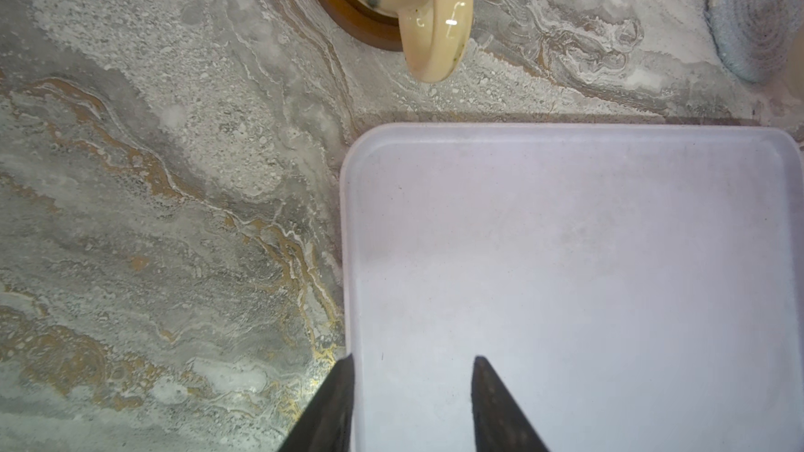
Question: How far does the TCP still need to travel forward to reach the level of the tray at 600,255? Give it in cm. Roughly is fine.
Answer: 12 centimeters

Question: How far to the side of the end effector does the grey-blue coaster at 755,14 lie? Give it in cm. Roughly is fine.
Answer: Right by 30 centimeters

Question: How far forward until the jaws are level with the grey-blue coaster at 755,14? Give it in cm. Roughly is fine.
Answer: 24 centimeters

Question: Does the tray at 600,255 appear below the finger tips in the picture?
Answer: No

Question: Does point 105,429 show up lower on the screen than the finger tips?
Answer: Yes

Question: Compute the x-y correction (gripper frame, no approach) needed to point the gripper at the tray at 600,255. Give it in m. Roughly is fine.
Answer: Right by 0.14 meters, then down by 0.05 meters

